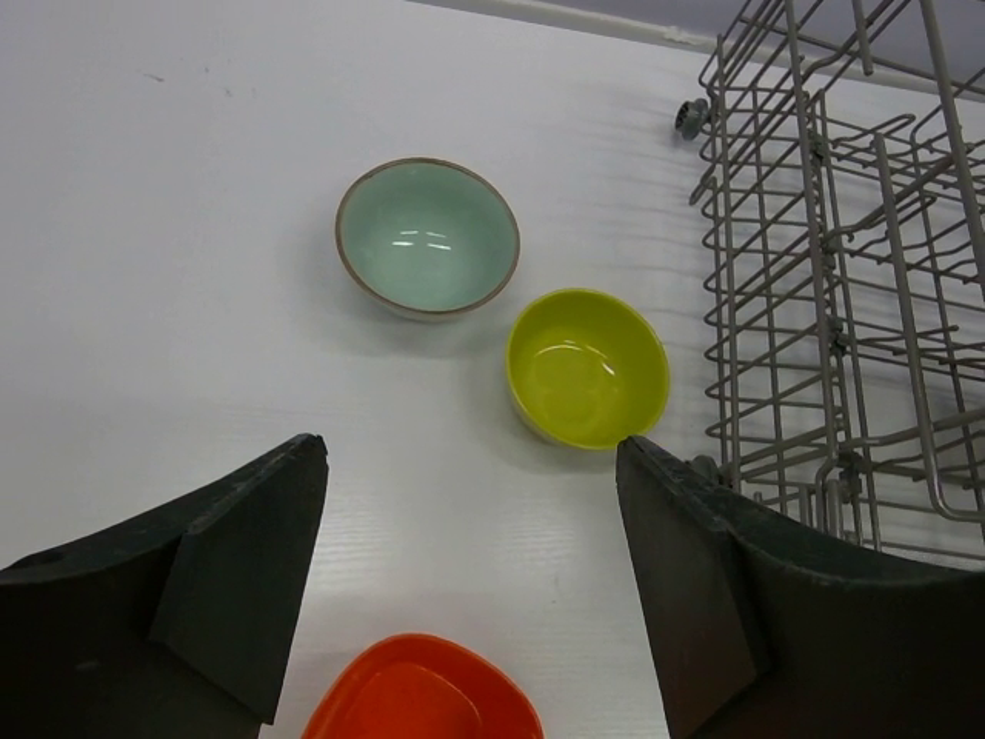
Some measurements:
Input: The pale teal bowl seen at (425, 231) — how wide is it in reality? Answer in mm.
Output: 116
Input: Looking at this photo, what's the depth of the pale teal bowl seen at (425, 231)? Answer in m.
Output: 0.431
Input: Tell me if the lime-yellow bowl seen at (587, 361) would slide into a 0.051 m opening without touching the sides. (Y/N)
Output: N
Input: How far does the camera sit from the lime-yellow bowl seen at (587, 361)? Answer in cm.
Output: 44.2
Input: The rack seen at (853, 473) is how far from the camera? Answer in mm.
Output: 433
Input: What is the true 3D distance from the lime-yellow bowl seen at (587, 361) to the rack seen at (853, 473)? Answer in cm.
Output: 20.9
